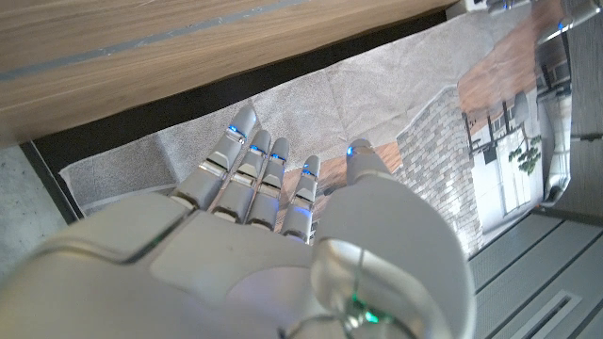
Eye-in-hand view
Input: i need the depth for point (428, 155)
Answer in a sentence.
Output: It's 704 millimeters away.
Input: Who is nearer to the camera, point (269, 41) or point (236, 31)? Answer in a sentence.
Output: Point (236, 31) is in front.
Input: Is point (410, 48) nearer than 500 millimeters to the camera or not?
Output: no
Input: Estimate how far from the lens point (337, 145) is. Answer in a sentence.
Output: It's roughly 606 millimeters from the lens.
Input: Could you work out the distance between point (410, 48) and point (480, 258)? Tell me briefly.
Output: Around 775 millimeters, point to point.
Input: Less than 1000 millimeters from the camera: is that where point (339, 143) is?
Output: yes
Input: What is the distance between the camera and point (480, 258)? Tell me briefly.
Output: 813 millimeters or so.
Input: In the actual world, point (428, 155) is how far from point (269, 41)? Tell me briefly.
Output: Roughly 599 millimeters.
